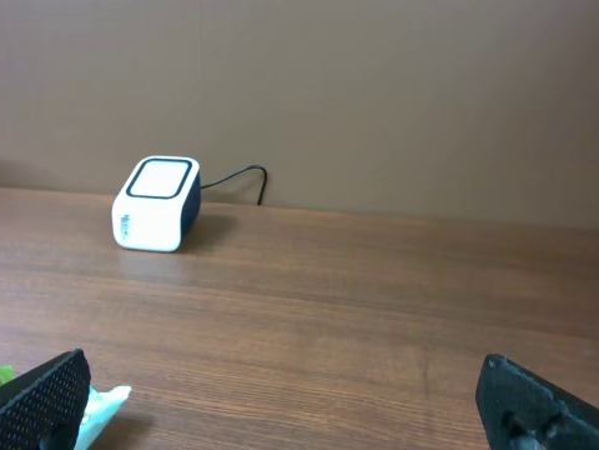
- So how much further back is the surface at (353, 236) than the surface at (132, 315), then? Answer in centimeters. Answer in a sentence.
- Measured from the camera, the surface at (353, 236) sits behind the surface at (132, 315) by 15.4 centimeters.
- Estimate the distance from the camera to the surface at (261, 264). Answer in centimeters. Answer in a sentence.
- The camera's distance to the surface at (261, 264) comes out to 47.6 centimeters.
- Tell me how far into the scene the surface at (386, 31) sits, measured from the camera. Answer in centimeters. Answer in a sentence.
- In camera coordinates, the surface at (386, 31) has a depth of 51.2 centimeters.
- From the camera, how far is the surface at (243, 19)? Answer in centimeters. Answer in a sentence.
- In this image, the depth of the surface at (243, 19) is roughly 52.4 centimeters.
- I'd like the distance from the camera to the surface at (1, 246). Answer in centimeters. Answer in a sentence.
- In camera coordinates, the surface at (1, 246) has a depth of 49.6 centimeters.
- Report the depth value at the surface at (147, 214). Answer in centimeters. Answer in a sentence.
- In this image, the depth of the surface at (147, 214) is roughly 47.5 centimeters.
- How distant is the surface at (386, 31) from the surface at (147, 214)? Answer in centimeters. Answer in a sentence.
- A straight line from the surface at (147, 214) to the surface at (386, 31) would be 37.2 centimeters long.
- Distance of the surface at (261, 264) relative to the surface at (1, 246)? Answer in centimeters. Answer in a sentence.
- The vector from the surface at (1, 246) to the surface at (261, 264) has a length of 33.5 centimeters.
